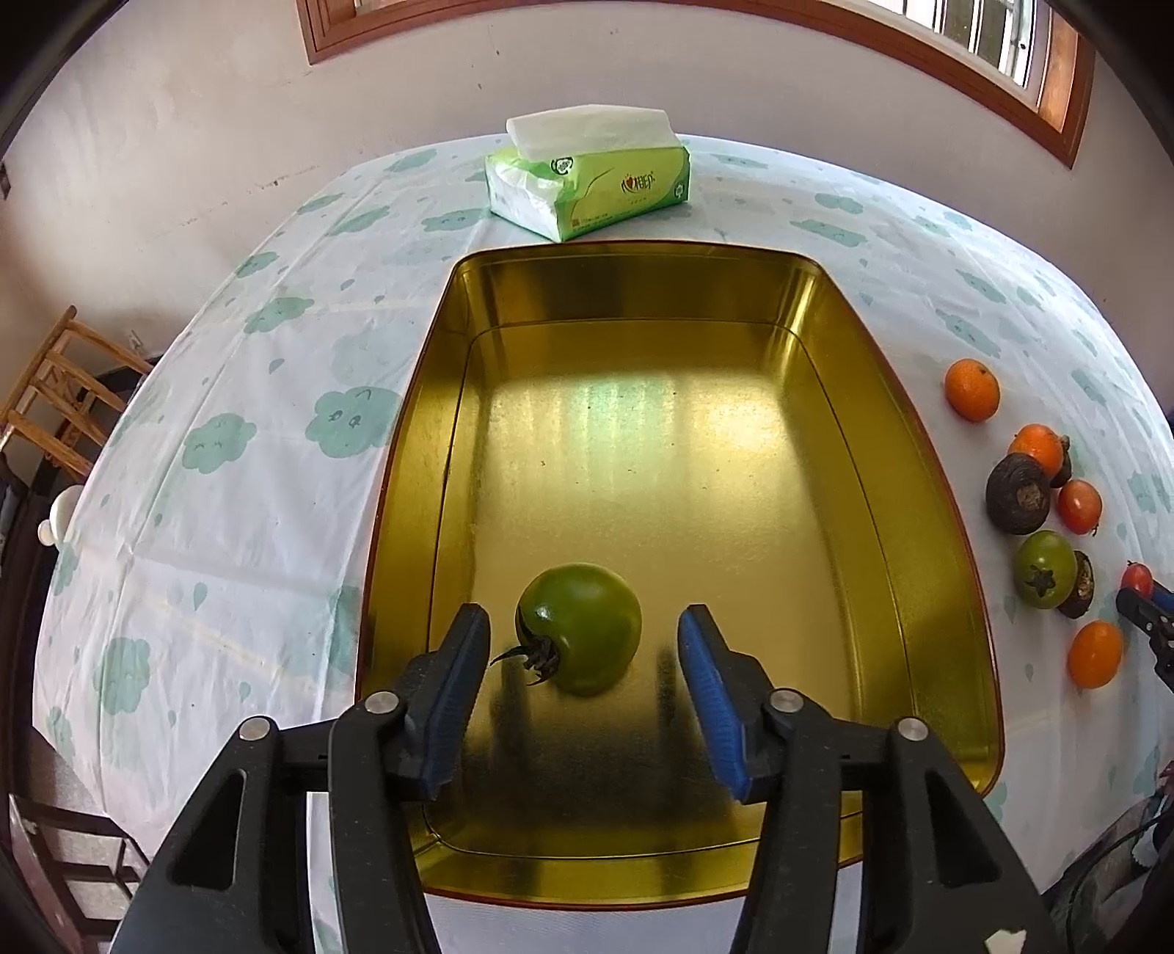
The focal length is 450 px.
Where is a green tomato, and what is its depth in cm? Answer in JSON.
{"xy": [579, 637], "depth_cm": 11.6}
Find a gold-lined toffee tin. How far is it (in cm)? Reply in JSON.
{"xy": [916, 470], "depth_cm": 12.9}
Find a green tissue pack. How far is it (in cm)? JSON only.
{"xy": [587, 183], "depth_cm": 24.6}
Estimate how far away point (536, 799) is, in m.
0.12
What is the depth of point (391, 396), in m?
0.21
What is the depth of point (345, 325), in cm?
24.2
